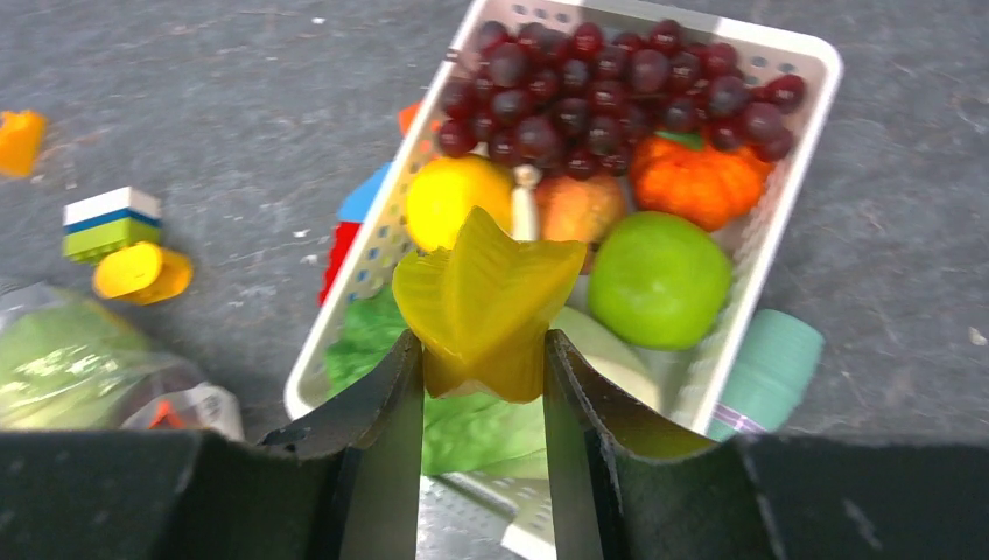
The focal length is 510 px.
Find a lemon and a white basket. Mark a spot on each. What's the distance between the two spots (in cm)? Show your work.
Lemon: at (458, 183), depth: about 27.2 cm
White basket: at (773, 49), depth: about 26.5 cm
Gap in the image plane: about 18.2 cm
Depth gap = 27.2 - 26.5 = 0.7 cm
Total distance = sqrt(gap in the image plane^2 + depth gap^2) = sqrt(18.2^2 + 0.7^2) = 18.2 cm
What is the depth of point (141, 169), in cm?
46.4
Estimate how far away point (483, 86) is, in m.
0.262
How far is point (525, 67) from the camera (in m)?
0.248
